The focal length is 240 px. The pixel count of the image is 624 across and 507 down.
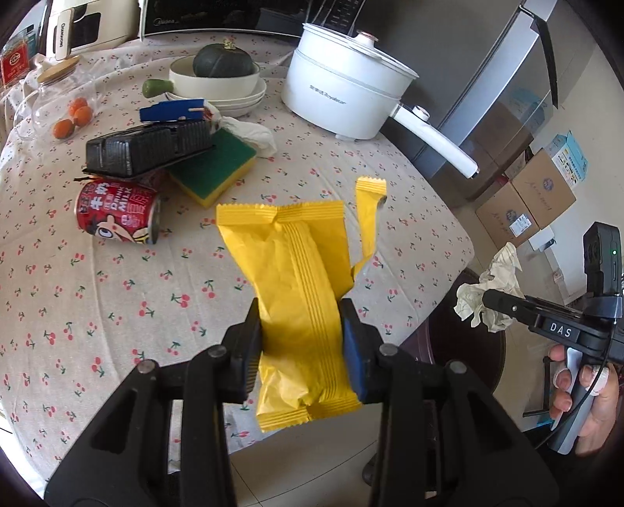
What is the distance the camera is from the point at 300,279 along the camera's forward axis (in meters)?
0.105

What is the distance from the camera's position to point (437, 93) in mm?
427

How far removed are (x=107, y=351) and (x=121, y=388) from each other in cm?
14.5

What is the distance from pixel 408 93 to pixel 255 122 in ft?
1.436

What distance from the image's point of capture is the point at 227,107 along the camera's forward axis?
29.2cm

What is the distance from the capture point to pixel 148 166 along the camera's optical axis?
153mm

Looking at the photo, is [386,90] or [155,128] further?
[386,90]

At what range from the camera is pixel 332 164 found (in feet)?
1.148

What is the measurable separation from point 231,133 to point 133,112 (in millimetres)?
221

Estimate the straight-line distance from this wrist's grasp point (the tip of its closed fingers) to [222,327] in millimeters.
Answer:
95

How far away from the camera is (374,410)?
1.518ft

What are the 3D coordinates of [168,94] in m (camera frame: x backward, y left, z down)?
(-0.267, 0.201, -0.228)

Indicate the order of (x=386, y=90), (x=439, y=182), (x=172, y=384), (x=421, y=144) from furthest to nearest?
(x=439, y=182) > (x=421, y=144) > (x=386, y=90) > (x=172, y=384)

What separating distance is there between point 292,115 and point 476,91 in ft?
1.372

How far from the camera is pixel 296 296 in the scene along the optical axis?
104 millimetres

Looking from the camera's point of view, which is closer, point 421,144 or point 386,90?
point 386,90

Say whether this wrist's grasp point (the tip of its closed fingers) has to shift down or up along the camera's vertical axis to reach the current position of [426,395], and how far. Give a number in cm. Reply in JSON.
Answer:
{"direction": "down", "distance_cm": 1.8}

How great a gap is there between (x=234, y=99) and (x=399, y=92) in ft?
0.915

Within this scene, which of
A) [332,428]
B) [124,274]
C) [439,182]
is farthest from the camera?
[439,182]

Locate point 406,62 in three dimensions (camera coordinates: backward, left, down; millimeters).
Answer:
(-458, -281, -492)

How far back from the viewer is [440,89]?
414mm

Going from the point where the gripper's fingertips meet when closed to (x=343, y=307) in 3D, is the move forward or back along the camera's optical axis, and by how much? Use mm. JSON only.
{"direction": "back", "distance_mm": 22}

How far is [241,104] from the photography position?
0.989 ft

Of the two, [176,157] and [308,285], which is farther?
[176,157]

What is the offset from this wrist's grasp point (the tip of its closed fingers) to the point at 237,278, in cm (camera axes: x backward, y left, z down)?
(-8.5, 5.9, -0.4)

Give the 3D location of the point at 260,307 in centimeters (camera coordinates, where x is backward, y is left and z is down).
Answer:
(-10.6, 1.9, 2.8)

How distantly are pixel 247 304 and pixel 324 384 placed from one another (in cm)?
12.5
